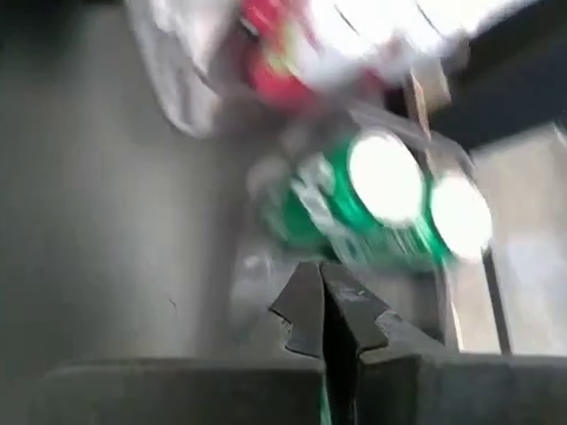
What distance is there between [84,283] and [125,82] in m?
0.159

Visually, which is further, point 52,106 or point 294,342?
point 52,106

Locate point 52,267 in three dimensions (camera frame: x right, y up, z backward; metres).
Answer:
(-0.157, -0.037, -0.254)

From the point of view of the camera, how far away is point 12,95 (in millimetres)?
260

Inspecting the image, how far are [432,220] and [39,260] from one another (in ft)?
0.862

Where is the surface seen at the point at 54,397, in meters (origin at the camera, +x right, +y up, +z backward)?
(-0.021, -0.017, -0.035)

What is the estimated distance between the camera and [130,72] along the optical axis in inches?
11.90

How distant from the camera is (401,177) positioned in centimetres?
25.3

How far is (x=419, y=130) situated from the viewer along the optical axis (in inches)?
17.41

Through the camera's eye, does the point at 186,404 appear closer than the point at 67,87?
Yes

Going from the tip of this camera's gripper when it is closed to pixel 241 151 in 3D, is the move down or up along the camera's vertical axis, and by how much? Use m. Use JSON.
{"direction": "up", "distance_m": 0.072}

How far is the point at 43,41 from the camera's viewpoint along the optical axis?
275 mm

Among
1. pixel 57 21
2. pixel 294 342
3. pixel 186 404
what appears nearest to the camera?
pixel 186 404

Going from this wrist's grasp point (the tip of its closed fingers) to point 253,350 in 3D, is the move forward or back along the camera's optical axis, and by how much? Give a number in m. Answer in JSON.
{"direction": "back", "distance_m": 0.047}

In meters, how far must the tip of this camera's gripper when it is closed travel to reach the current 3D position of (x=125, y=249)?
0.209

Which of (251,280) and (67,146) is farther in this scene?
(251,280)

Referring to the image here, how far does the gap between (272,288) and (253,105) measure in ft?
0.543

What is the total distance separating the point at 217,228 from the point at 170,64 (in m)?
0.144

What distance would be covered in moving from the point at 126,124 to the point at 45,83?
0.201ft

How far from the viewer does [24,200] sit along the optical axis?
0.828ft

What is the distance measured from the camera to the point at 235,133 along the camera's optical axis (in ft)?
1.103

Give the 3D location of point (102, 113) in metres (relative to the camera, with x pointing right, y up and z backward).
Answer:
(-0.138, 0.075, -0.287)

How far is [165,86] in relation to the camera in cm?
31.3

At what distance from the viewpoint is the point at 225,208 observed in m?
0.320

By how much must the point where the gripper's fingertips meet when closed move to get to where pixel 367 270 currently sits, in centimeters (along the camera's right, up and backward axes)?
(7.5, -3.9, -26.9)

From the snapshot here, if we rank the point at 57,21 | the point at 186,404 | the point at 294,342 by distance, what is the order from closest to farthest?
the point at 186,404, the point at 294,342, the point at 57,21
